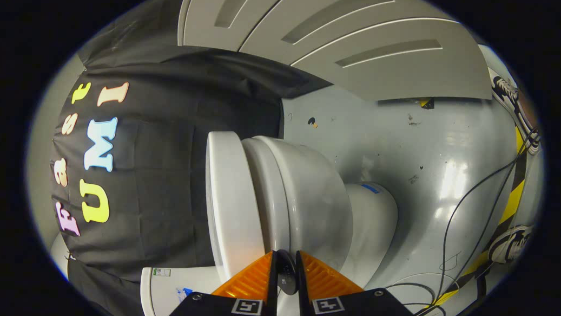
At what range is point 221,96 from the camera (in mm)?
1107

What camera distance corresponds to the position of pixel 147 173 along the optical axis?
33.51 inches

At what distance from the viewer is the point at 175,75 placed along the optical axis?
86.2cm

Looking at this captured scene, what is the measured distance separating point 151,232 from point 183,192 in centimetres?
41.0

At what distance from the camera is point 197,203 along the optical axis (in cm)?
100.6

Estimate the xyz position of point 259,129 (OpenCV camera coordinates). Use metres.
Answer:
(-0.154, -0.237, 1.253)

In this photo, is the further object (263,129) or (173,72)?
(263,129)

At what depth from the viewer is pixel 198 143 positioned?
1.03 meters

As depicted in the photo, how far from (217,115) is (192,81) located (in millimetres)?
358

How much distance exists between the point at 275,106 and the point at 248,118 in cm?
25.9

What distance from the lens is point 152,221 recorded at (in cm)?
82.6

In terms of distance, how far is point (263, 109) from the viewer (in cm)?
127.4

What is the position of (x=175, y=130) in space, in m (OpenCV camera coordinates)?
(-0.668, -0.219, 0.955)

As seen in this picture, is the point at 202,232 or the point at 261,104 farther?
the point at 261,104

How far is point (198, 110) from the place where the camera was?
3.382ft

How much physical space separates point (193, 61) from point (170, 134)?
54.2 cm

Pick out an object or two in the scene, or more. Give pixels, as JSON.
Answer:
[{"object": "seat", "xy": [269, 194]}, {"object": "grey floor", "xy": [423, 156]}, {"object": "white toilet", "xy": [310, 205]}, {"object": "white tank", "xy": [175, 297]}]
